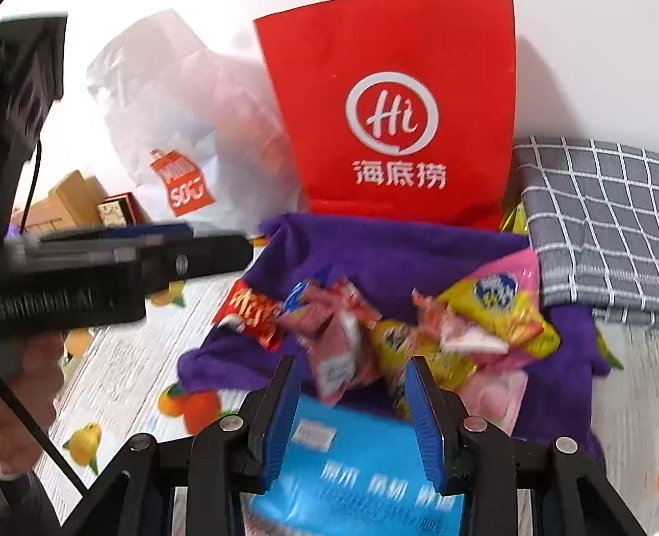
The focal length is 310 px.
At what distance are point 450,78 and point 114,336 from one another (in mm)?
492

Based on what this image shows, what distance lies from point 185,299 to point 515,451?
1.277 ft

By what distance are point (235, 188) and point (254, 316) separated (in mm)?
159

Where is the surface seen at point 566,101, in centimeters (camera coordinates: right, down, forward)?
(29.0, -21.7, 26.8)

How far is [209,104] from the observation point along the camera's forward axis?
11.38 inches

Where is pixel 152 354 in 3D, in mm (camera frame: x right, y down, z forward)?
(-213, 99, 321)

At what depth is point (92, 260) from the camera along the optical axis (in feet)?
0.218

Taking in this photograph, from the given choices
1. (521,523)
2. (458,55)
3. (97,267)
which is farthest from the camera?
(458,55)

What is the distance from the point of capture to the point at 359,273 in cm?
33.6

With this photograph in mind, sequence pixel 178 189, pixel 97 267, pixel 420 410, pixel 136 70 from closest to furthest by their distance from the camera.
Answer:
pixel 97 267 → pixel 420 410 → pixel 136 70 → pixel 178 189

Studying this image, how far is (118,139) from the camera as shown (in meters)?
0.318

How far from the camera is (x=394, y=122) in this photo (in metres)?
0.262

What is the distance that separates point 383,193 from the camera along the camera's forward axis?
32.8 centimetres

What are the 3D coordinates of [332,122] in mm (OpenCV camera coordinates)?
(1, -142, 283)

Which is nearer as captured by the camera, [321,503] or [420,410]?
[420,410]

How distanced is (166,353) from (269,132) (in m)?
0.289

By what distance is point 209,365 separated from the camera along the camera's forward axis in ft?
0.832

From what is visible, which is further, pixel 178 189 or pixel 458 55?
pixel 178 189

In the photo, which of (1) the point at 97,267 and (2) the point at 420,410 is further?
(2) the point at 420,410

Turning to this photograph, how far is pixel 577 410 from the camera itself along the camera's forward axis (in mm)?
157

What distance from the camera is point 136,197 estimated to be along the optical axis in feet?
2.259

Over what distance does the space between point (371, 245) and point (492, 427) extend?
0.291 m

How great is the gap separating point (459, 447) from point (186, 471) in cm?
7.1
